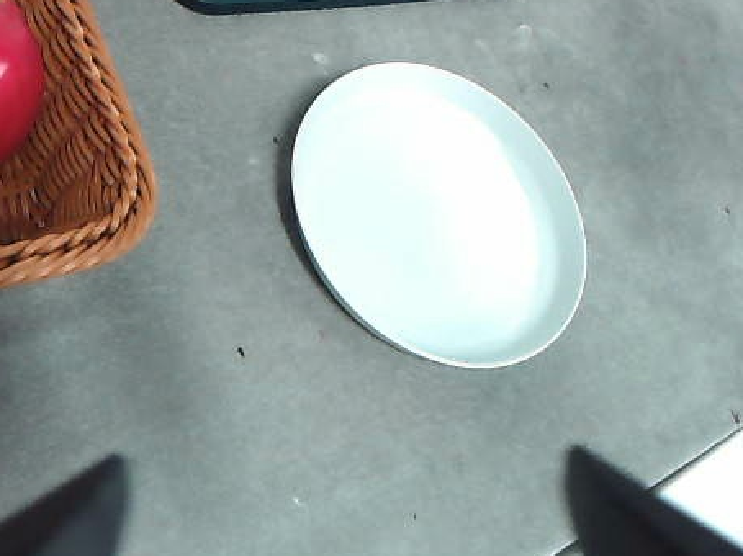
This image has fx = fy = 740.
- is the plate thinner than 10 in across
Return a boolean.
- True
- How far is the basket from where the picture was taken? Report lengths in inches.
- 12.2 in
